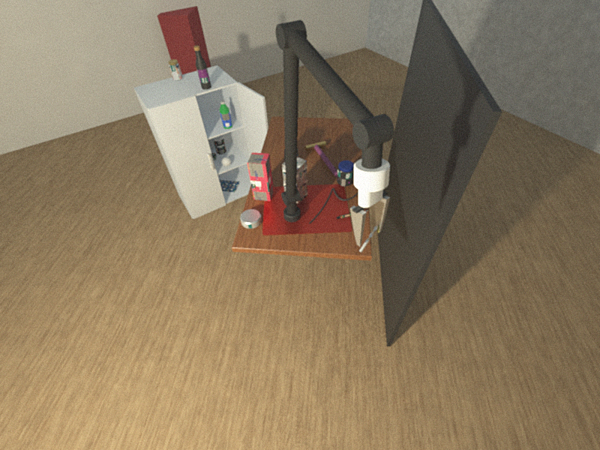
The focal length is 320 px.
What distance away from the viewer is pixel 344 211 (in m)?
1.352

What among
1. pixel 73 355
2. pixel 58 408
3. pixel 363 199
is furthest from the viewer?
pixel 73 355

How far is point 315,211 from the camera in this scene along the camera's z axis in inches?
53.54

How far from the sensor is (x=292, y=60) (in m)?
0.804

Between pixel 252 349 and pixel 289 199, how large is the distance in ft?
3.267

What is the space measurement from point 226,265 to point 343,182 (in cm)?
111.3

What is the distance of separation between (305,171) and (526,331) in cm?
158.2

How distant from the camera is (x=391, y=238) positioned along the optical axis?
1818 millimetres

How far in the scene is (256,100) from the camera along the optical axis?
75.31 inches

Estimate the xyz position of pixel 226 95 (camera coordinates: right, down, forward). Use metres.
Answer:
(-0.522, -0.914, 2.252)

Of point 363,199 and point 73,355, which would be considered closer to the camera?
point 363,199

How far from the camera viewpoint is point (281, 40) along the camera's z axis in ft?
2.513

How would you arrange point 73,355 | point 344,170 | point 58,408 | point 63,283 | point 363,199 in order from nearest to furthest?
point 363,199
point 344,170
point 58,408
point 73,355
point 63,283

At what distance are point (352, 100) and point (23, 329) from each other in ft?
7.649

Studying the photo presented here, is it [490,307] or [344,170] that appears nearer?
[344,170]

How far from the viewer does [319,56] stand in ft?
2.300

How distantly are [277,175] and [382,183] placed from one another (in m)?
0.928

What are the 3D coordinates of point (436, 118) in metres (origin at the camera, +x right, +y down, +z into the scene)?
(0.485, -0.381, 1.136)

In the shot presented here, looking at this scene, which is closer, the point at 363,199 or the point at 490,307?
the point at 363,199

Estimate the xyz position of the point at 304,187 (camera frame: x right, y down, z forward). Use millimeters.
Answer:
(18, -162, 1366)

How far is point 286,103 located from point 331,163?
66.3 cm

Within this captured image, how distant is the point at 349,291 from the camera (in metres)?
2.009

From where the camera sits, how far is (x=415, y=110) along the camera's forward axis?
4.674ft
